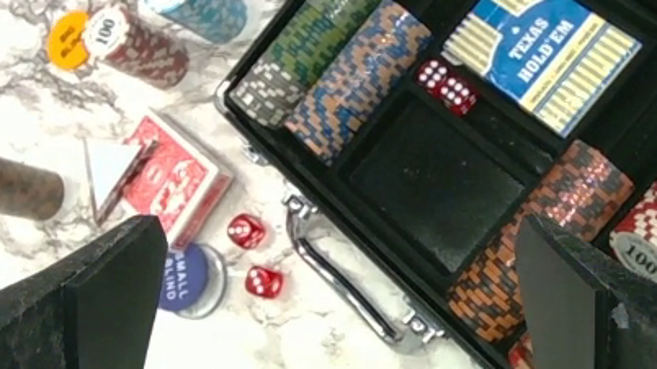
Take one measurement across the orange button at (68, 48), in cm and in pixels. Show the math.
Actual size ≈ 4.7 cm
Edges: (68, 13), (68, 69)
Apparent size = 69 − 13 = 56 px
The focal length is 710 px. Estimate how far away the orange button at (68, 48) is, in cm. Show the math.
Depth = focal length × actual size / apparent size = 710 × 4.7 / 56 = 59.6 cm
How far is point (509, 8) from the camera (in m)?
0.408
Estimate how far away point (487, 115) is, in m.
0.417
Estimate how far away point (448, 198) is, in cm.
41.9
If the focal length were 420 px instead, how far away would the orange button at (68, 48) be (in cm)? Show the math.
Depth = focal length × actual size / apparent size = 420 × 4.7 / 56 = 35.2 cm
